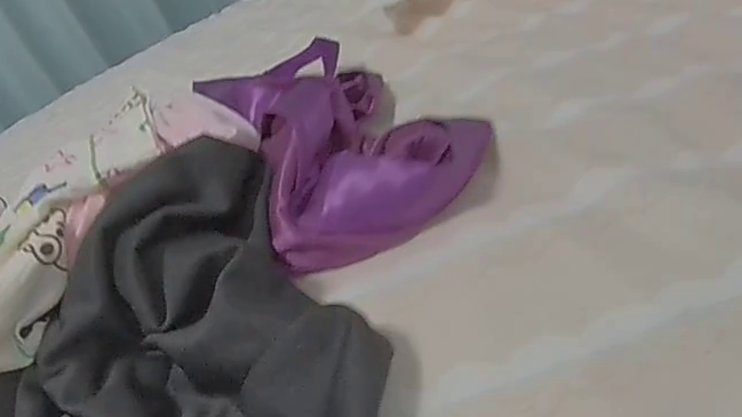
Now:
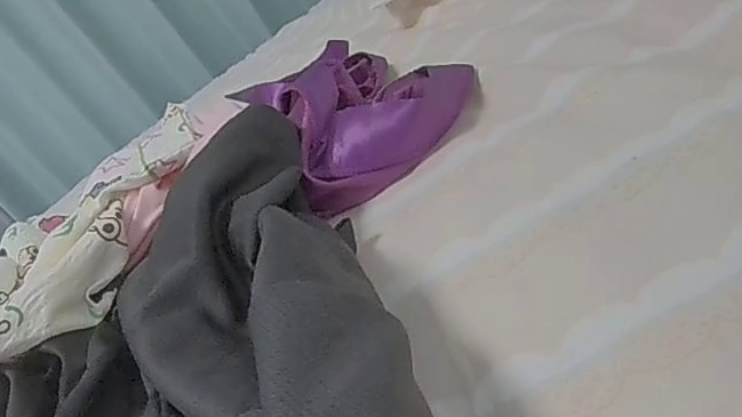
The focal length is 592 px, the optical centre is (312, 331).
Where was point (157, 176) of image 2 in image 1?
[108, 186]
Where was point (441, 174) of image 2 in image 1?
[450, 256]
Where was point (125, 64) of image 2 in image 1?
[78, 3]
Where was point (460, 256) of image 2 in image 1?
[475, 386]
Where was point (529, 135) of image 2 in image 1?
[559, 234]
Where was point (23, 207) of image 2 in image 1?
out of view
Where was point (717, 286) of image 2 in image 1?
out of view
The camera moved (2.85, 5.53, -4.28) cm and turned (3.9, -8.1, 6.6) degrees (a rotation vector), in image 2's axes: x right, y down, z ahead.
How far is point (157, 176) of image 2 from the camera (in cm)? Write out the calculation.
In image 1: (108, 186)
Lens distortion: too large to triangulate
Depth: about 38.2 cm
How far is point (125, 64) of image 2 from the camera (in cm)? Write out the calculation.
In image 1: (78, 3)
Lens distortion: too large to triangulate
Depth: about 148.9 cm
